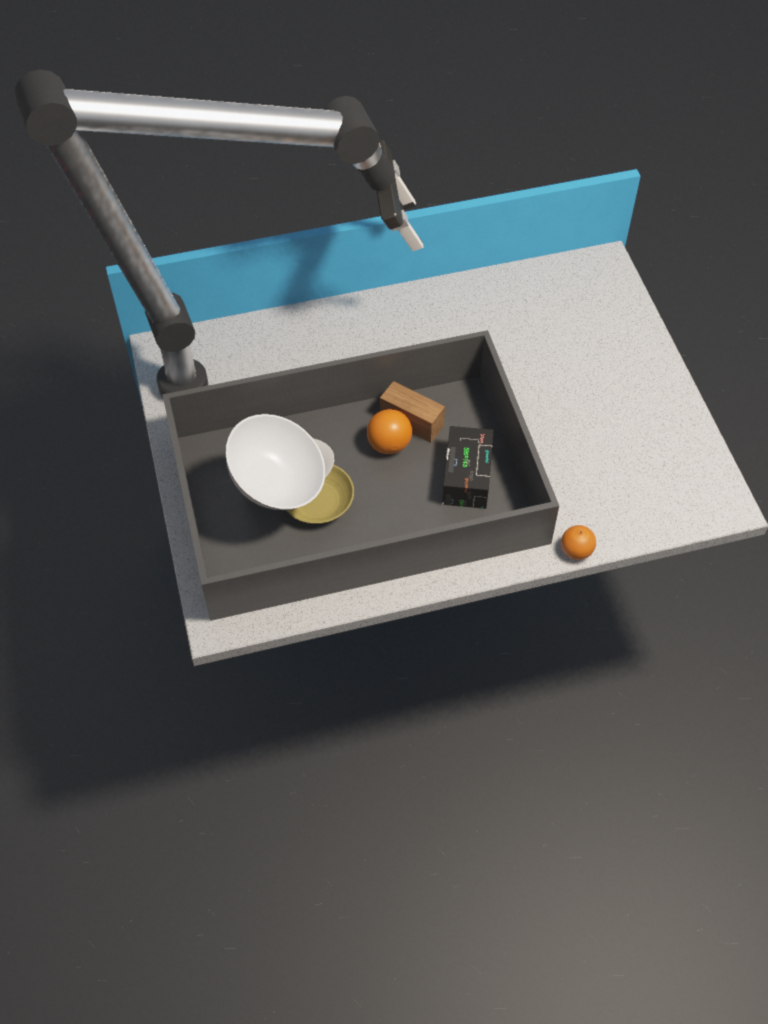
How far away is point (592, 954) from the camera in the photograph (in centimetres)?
245.1

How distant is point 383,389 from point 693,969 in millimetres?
1285

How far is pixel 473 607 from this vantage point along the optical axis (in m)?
2.884

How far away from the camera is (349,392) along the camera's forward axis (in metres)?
2.299

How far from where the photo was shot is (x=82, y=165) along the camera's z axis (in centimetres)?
183.7

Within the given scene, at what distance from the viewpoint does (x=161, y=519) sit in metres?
3.019

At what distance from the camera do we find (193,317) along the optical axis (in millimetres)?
2428

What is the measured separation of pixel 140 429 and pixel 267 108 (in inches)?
55.80

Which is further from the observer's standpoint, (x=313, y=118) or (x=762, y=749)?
(x=762, y=749)

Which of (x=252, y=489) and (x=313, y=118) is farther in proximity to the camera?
(x=252, y=489)

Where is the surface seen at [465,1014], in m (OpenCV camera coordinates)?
(0.157, 0.967, 2.389)

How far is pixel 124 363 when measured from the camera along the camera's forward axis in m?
3.293

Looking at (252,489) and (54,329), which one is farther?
(54,329)

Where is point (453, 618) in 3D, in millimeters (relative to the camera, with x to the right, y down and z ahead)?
(161, 246, 2868)

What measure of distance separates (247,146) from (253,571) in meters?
2.159

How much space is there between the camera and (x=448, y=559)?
2.108 meters

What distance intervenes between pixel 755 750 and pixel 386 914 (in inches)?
34.35
